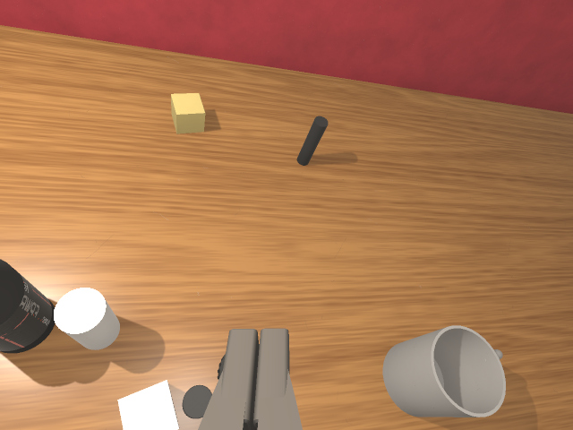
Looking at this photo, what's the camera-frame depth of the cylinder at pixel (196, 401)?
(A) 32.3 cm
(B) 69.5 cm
(A) 32.3 cm
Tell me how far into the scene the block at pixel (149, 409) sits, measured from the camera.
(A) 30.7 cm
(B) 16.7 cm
(A) 30.7 cm
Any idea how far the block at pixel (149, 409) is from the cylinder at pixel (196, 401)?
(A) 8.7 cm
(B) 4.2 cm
(B) 4.2 cm
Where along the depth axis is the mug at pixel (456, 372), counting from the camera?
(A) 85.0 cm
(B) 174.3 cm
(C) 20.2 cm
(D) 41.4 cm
(D) 41.4 cm
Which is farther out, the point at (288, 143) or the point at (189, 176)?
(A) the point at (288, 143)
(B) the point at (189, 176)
(A) the point at (288, 143)
